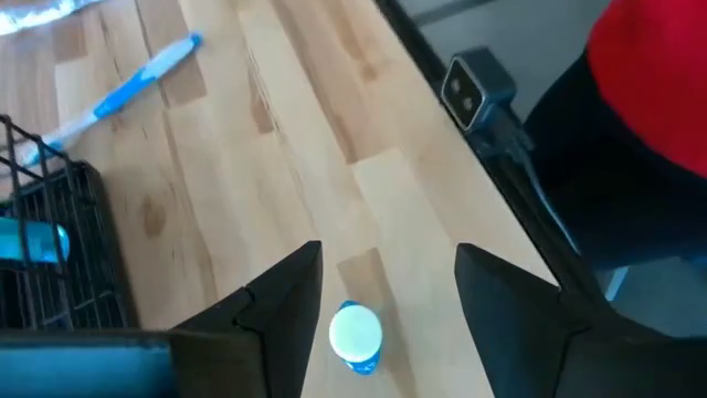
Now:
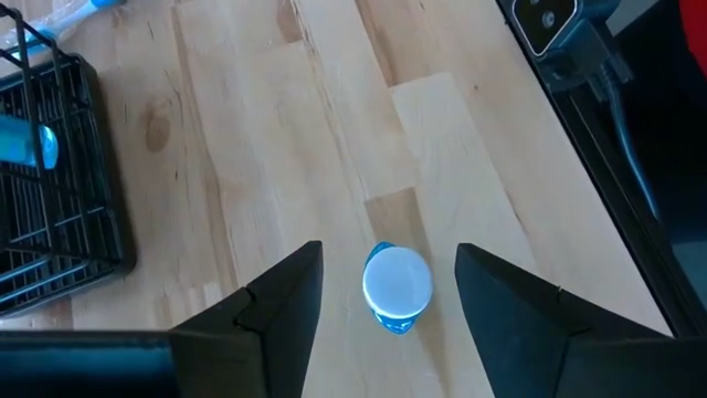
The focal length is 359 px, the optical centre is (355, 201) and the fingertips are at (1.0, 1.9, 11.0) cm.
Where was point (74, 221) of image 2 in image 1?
[89, 304]
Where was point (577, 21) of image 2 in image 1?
[488, 104]
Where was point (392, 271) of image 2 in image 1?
[352, 325]
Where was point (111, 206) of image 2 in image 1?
[117, 289]
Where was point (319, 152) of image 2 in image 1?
[295, 225]
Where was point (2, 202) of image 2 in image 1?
[28, 295]
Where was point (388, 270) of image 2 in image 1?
[349, 324]
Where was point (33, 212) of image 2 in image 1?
[56, 301]
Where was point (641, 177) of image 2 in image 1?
[559, 221]
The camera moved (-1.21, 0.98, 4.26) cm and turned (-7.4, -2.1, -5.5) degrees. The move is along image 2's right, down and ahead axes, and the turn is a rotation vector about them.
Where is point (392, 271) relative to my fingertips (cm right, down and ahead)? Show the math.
Same point in image 1: (352, 325)
Lens distortion: small
With the camera's turn undone = (352, 325) rotated by (7.4, 2.1, 5.5) degrees = (356, 275)
Shift in x = 356 − 392 = -36 px
Pixels from centre = 356 − 355 = 1 px
Depth = (focal length × move right − pixels from centre × move ahead) ÷ shift = (359 × (-1.21) − 1 × 4.26) ÷ (-36) = (-434.39 − 4.26) ÷ (-36) = -438.65 ÷ (-36) = 12.2 cm
Right of the camera = (x − centre x) × depth ÷ focal length = (392 − 355) × 12.2 ÷ 359 = 1.3 cm
Down from the camera = (y − centre y) × depth ÷ focal length = (271 − 201) × 12.2 ÷ 359 = 2.4 cm
Offset = (right, down, depth) − fingertips = (1.3, 2.4, 12.2) − (1.0, 1.9, 11.0) = (0.3, 0.5, 1.2) cm
Is that point where the fingertips would close? maybe
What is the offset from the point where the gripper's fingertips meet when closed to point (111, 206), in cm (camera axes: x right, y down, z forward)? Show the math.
Same point in image 1: (117, 289)
Lens distortion: small
With the camera's turn undone = (117, 289) rotated by (7.4, 2.1, 5.5) degrees = (135, 218)
Shift in x = 135 − 111 = 24 px
Pixels from centre = 135 − 355 = -220 px
Depth = (focal length × move right − pixels from centre × move ahead) ÷ shift = (359 × (-1.21) − (-220) × 4.26) ÷ 24 = (-434.39 − (-937.2)) ÷ 24 = 502.81 ÷ 24 = 21.0 cm
Right of the camera ≈ -14.5 cm
Down from the camera ≈ 0.3 cm
Offset = (right, down, depth) − fingertips = (-14.5, 0.3, 21.0) − (1.0, 1.9, 11.0) = (-15.5, -1.6, 10.0) cm
Is that point where the fingertips would close? no
